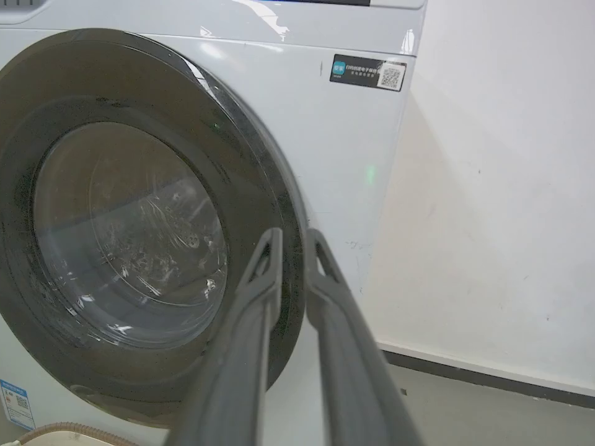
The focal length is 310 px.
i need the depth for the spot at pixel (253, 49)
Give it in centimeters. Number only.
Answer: 29.1
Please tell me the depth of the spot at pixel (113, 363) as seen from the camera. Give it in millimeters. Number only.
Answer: 402
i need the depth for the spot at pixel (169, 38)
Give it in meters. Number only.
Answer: 0.303
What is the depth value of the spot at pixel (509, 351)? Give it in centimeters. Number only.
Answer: 84.5
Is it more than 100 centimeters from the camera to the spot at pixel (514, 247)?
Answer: Nope
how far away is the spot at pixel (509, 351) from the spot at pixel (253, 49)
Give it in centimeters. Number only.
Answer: 99.2
